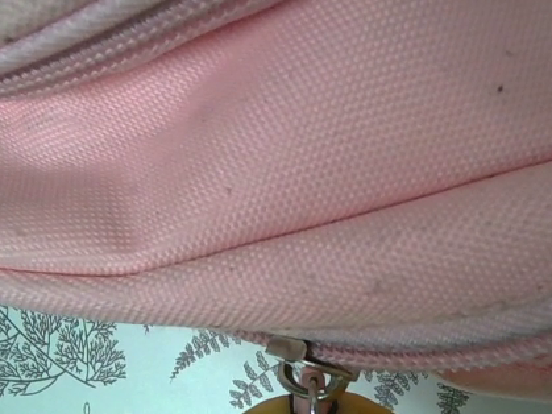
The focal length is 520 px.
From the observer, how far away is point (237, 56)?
92 mm

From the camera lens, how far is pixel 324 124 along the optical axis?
0.08 metres

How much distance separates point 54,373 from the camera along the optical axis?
0.585 ft

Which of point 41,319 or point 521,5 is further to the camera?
point 41,319

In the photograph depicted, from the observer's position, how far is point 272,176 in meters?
0.08

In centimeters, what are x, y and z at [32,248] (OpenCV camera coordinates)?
(-4.3, 0.7, 9.3)

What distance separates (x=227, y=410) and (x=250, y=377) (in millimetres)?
13

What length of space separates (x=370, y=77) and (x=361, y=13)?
0.034 ft

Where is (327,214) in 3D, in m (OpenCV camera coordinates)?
(0.008, 0.001, 0.082)

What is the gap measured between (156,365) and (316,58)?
12.2 cm

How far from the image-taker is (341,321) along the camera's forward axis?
0.262 feet

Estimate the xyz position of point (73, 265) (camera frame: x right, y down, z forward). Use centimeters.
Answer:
(-3.5, 1.0, 9.1)

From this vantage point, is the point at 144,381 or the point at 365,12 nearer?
the point at 365,12

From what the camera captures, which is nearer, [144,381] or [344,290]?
[344,290]

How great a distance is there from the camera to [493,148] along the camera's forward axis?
78mm

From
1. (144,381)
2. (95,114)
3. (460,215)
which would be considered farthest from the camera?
(144,381)

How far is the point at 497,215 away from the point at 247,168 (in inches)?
1.56

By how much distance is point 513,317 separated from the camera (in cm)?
7.6

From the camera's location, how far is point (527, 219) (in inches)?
2.93

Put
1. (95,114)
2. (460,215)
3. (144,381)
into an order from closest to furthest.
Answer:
1. (460,215)
2. (95,114)
3. (144,381)

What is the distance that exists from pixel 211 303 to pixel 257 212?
0.054 ft

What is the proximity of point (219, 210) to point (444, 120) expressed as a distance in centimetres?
3.9

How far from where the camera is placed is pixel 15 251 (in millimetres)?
93
